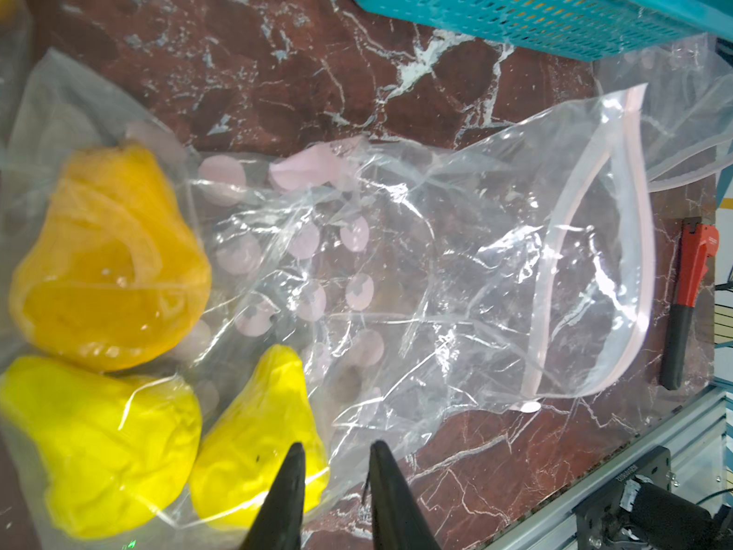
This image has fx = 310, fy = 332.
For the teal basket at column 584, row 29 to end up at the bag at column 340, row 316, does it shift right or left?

Left

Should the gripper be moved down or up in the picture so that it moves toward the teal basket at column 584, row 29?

Up

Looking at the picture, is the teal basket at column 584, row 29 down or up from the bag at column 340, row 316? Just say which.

Up

